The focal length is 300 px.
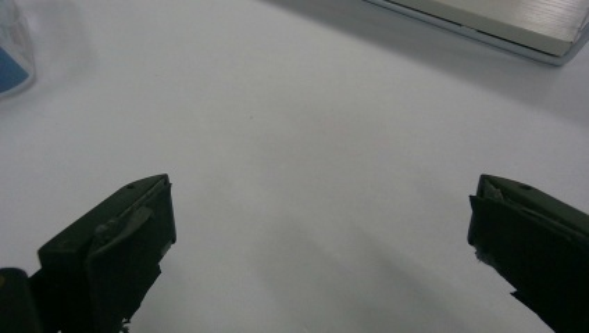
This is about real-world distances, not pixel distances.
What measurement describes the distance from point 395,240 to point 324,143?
0.06 m

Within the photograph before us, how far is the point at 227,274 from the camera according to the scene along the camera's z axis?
4.98 inches

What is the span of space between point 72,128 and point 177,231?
10.0 cm

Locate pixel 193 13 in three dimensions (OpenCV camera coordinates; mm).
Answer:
(-78, -122, 236)

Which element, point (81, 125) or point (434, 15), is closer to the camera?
point (81, 125)

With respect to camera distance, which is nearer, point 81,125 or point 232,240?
point 232,240

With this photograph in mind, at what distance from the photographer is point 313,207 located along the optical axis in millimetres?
141

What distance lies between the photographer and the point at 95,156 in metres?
0.16

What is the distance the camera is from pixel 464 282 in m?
0.12

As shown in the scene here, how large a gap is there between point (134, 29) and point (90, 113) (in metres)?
0.09

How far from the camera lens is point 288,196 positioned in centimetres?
14.5

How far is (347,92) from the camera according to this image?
0.592 ft

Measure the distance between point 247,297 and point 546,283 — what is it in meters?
0.10

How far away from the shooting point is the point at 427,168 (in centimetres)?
14.9

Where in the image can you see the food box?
(10, 57)

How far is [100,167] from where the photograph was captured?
16.0cm

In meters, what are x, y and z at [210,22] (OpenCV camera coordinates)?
(-0.063, -0.110, 0.228)
